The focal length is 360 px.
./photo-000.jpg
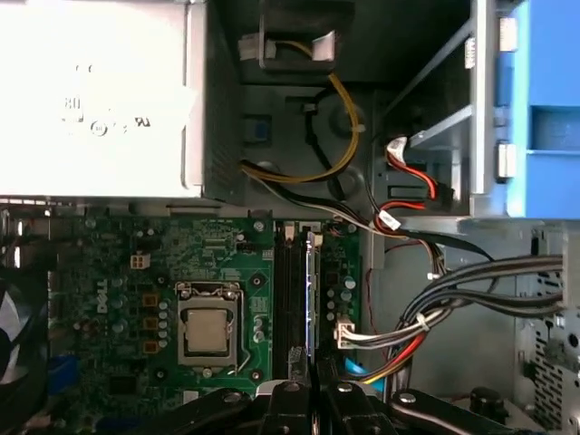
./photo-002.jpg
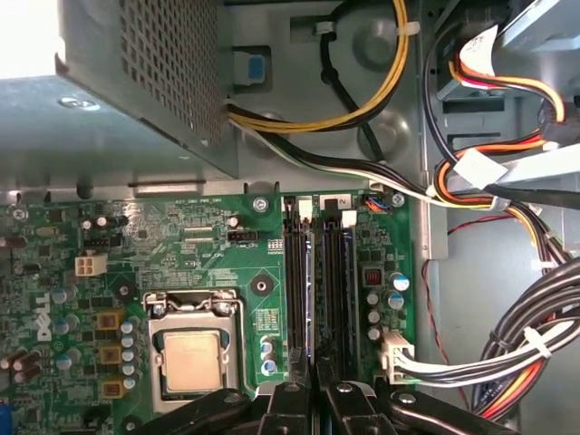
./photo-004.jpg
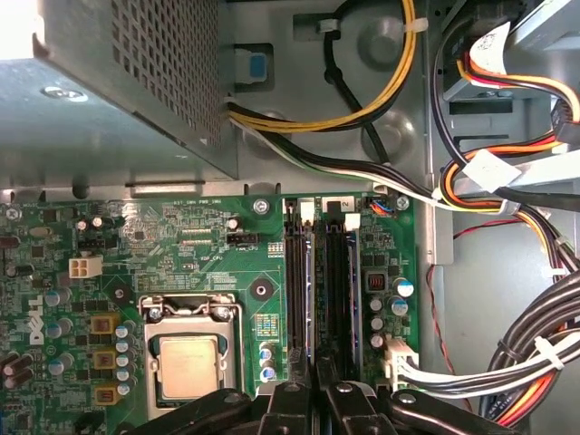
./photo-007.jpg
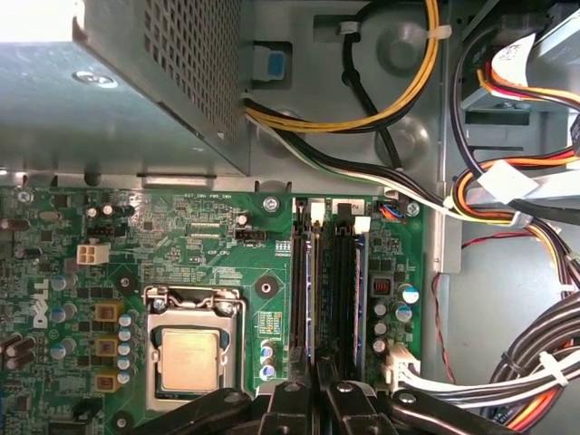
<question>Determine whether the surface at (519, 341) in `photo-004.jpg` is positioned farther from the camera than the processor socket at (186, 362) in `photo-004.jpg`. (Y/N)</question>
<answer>N</answer>
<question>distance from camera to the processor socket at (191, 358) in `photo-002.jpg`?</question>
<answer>around 7.4 inches</answer>
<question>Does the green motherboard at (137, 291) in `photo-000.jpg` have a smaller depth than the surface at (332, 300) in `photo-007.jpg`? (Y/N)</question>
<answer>N</answer>
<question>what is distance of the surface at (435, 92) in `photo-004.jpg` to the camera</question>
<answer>around 5.1 inches</answer>
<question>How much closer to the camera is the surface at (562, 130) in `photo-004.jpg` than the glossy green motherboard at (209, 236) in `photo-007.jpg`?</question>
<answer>3.1 inches</answer>
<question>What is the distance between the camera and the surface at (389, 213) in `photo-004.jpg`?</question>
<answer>around 7.1 inches</answer>
